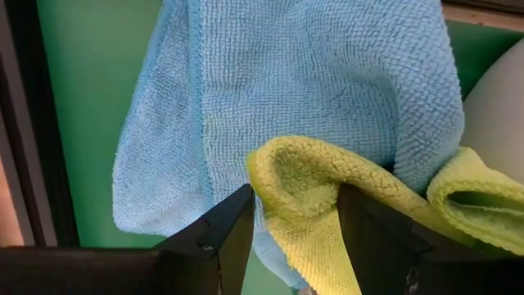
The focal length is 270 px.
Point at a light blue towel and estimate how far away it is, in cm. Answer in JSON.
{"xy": [328, 70], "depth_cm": 10.9}
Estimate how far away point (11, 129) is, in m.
0.135
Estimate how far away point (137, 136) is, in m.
0.144
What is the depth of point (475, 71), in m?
0.145
